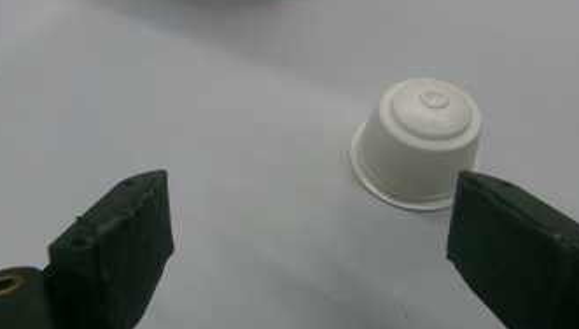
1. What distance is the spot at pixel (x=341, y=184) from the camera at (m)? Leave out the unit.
0.162
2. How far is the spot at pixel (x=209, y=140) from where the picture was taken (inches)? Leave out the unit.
7.0
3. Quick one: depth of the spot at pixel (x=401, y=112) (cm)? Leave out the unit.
14.1
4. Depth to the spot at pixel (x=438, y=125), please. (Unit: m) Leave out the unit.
0.137
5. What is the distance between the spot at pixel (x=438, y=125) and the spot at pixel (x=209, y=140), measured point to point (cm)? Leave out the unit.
9.9
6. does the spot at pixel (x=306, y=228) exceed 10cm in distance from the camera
yes
